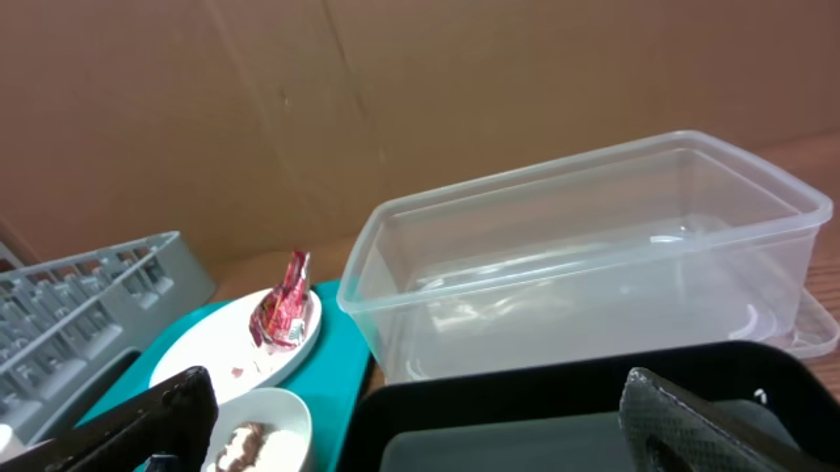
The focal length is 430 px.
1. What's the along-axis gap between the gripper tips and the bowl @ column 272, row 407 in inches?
Roughly 6.7 in
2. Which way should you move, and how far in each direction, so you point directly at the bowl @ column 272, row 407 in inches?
4.4 in to the left / 7.3 in down
